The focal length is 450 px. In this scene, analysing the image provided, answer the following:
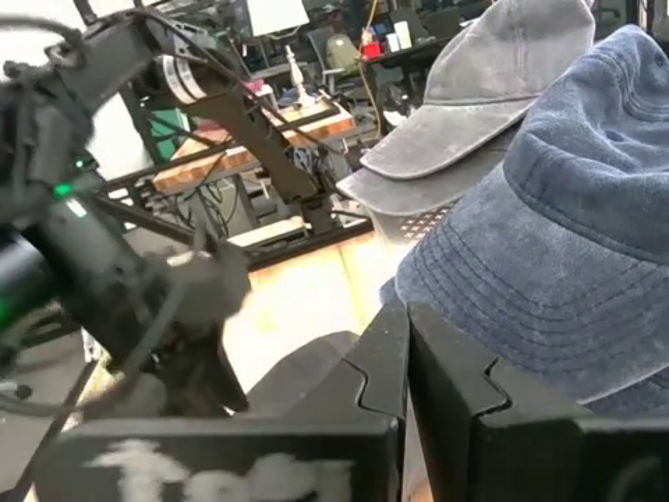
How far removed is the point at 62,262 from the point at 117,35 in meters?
0.20

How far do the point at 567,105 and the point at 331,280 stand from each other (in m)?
0.49

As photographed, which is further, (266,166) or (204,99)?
(266,166)

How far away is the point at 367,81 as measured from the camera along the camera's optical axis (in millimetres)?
3835

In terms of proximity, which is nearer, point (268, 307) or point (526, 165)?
point (526, 165)

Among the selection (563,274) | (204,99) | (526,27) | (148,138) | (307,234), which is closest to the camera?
(563,274)

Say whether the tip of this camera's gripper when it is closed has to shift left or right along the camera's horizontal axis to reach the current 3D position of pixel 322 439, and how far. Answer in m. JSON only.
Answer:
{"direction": "left", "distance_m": 0.021}

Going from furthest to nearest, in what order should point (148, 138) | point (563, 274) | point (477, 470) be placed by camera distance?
point (148, 138) → point (563, 274) → point (477, 470)

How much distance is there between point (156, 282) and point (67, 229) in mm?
60

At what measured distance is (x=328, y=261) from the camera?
73.4 centimetres

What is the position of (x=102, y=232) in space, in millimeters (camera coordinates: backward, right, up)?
(-293, -143, 12)

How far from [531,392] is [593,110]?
0.662ft

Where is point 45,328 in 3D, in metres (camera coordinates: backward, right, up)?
(-0.803, -0.487, -0.131)

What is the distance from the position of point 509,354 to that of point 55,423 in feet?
1.97

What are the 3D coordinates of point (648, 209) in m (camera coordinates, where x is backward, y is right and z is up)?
(-0.157, 0.116, 0.015)

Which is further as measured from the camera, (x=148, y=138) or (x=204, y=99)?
(x=148, y=138)

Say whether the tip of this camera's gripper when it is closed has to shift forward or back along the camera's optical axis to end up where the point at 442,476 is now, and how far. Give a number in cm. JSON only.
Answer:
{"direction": "back", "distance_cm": 3.1}

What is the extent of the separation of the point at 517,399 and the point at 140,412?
10.40 inches

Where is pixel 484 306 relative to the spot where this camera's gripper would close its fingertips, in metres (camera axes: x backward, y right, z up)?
(-0.079, 0.044, -0.005)

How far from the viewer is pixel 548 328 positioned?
6.89 inches

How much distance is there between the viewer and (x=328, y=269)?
0.71 metres

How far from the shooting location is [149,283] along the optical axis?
304 mm

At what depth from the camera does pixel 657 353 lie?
16.7 centimetres

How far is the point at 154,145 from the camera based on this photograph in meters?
2.26

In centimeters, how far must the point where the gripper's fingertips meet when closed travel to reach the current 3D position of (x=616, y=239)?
11.1

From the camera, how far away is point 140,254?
1.018 feet

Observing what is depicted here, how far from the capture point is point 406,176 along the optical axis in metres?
0.33
